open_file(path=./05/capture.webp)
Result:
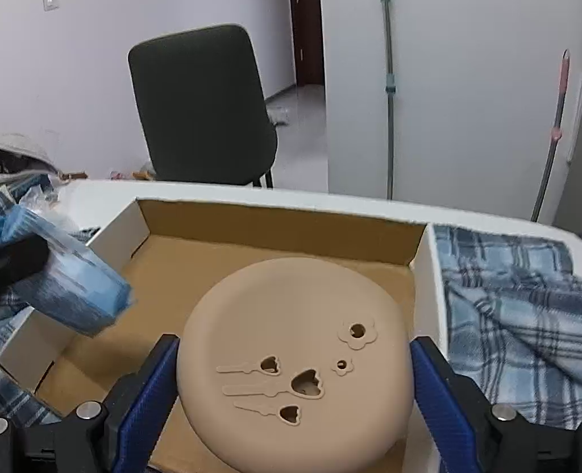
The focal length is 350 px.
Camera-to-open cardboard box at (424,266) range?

8 inches from the camera.

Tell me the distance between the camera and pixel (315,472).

About 3 inches.

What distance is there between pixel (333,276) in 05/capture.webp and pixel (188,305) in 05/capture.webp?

Looks like 6 inches.

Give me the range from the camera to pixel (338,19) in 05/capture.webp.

41 inches, roughly.

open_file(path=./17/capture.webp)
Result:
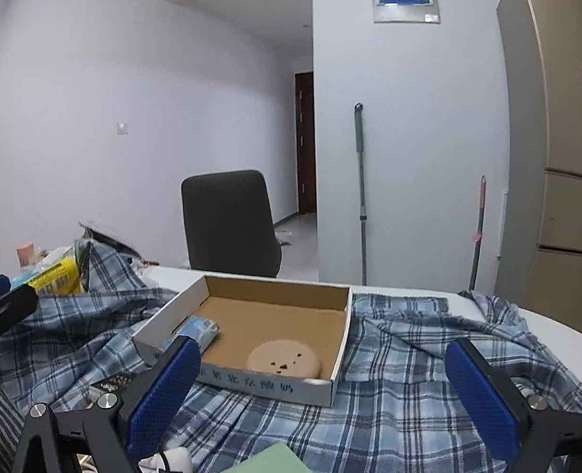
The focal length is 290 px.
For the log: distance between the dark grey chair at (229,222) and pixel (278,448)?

Around 40 inches.

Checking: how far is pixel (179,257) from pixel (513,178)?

They're about 93 inches apart.

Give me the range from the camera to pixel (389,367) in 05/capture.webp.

Pixel (389,367) in 05/capture.webp sits about 4 inches away.

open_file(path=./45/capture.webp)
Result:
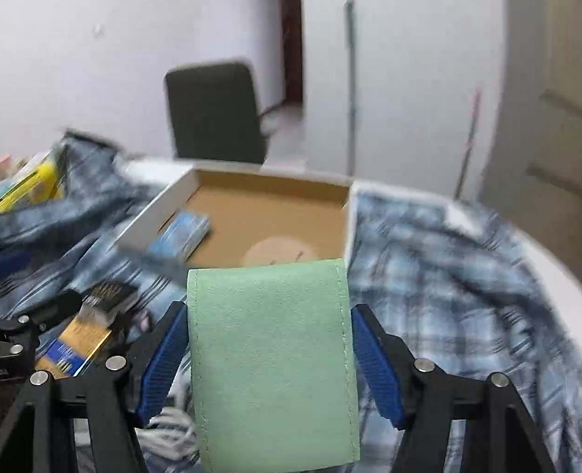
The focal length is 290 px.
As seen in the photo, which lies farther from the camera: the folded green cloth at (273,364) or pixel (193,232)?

My answer is pixel (193,232).

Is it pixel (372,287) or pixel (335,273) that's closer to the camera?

Pixel (335,273) is closer.

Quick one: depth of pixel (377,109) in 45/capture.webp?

It's roughly 48 inches from the lens.

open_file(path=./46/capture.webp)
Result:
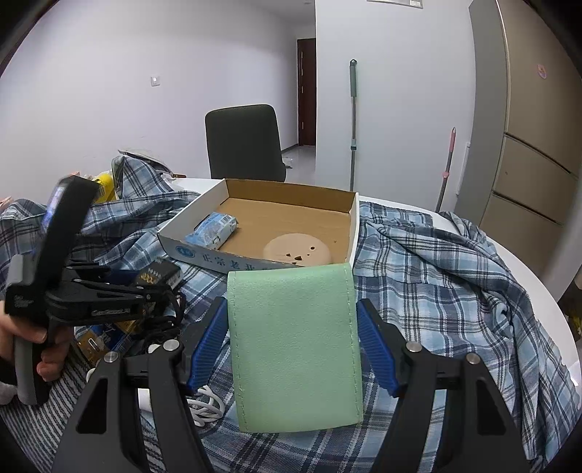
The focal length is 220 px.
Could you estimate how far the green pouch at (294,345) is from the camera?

It's 4 inches away.

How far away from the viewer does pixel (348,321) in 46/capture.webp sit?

The depth is 5 inches.

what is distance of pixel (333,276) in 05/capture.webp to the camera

About 5 inches.

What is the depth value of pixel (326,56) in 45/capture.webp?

45 inches or so.

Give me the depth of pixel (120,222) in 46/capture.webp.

I'd estimate 11 inches.

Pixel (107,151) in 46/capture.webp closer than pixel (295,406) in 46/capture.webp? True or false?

False.

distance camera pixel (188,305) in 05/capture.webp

Depth: 9 inches.

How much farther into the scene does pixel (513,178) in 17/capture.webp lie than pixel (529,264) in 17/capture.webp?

That's about 9 inches.

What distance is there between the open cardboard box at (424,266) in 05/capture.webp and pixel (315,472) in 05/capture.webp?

Close to 6 inches.

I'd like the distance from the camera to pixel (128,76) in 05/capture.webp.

70 inches from the camera.

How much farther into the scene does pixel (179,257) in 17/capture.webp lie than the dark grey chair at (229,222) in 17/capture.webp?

Roughly 46 inches farther from the camera.

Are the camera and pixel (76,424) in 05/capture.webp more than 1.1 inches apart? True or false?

True.

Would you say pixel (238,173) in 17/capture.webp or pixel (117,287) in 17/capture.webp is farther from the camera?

My answer is pixel (238,173) in 17/capture.webp.

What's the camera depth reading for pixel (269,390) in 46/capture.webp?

Pixel (269,390) in 46/capture.webp sits about 4 inches away.

